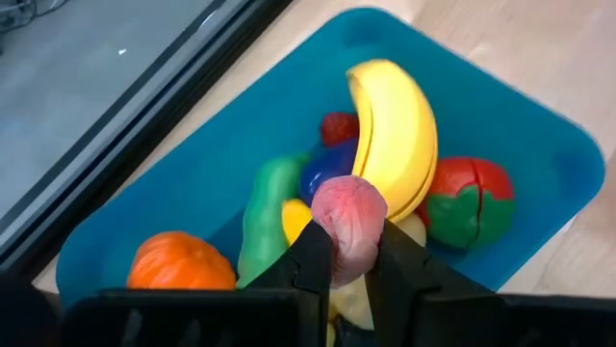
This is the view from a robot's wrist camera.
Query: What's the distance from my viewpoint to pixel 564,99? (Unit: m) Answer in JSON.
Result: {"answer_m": 0.181}
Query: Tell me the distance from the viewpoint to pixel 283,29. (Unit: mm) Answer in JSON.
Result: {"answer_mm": 249}
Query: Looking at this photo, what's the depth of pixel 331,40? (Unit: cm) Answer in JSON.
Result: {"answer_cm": 15.6}
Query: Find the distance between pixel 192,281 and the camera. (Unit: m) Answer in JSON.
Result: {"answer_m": 0.136}
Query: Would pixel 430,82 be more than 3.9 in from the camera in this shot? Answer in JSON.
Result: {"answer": true}
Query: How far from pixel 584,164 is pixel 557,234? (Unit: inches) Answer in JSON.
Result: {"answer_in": 2.7}
